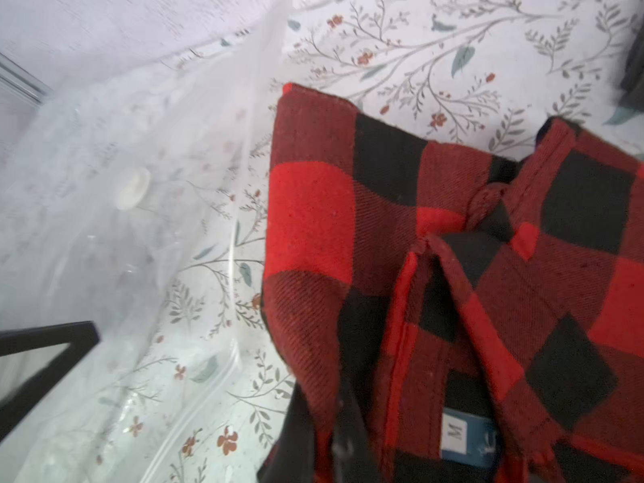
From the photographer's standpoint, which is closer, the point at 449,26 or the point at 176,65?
the point at 449,26

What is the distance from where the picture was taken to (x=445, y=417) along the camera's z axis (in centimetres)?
11.9

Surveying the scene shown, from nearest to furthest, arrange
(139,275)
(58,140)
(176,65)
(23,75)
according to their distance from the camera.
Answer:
1. (139,275)
2. (176,65)
3. (58,140)
4. (23,75)

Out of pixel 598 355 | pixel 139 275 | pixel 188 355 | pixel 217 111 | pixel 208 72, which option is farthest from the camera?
pixel 208 72

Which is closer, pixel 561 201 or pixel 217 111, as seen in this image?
pixel 561 201

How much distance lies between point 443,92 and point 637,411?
0.722ft

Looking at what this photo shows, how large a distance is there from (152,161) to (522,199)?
15.22 inches

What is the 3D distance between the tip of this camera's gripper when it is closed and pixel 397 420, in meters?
0.04

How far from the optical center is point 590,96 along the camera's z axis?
187mm

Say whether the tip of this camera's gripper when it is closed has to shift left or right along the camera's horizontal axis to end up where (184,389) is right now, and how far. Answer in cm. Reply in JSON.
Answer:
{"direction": "left", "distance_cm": 11.5}

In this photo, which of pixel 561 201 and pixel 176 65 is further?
pixel 176 65

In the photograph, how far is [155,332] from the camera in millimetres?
255

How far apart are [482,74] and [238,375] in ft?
0.99

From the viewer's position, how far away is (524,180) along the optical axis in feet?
0.48

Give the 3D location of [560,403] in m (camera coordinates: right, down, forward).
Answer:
(0.102, 0.065, 0.116)

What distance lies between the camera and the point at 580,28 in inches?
8.05

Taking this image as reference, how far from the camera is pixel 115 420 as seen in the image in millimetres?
240

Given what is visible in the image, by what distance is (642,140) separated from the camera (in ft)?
0.55

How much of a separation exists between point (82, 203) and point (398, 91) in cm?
42.5

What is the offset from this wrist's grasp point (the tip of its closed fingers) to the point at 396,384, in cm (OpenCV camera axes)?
(2.9, 0.4, 1.2)

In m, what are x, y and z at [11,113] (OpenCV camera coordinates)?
(-0.615, -0.236, 0.528)

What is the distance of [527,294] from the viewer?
4.82 inches

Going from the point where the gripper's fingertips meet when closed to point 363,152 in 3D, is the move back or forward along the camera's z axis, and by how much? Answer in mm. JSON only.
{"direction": "forward", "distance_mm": 18}

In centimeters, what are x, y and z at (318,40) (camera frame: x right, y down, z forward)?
(-0.4, -21.6, 30.6)

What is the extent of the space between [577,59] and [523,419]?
23.8cm

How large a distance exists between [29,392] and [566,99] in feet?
1.27

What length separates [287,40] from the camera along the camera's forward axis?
0.33 meters
